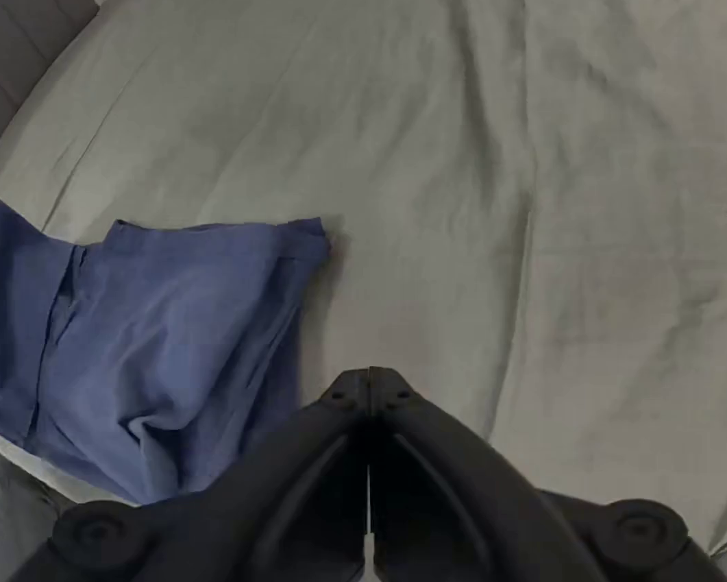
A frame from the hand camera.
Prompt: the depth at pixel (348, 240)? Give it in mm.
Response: 225mm

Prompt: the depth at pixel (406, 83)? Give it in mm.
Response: 260mm

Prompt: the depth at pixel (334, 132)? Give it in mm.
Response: 261mm

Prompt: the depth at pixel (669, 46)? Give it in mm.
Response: 206mm

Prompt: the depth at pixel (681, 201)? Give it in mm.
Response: 172mm

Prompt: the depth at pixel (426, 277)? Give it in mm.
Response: 203mm

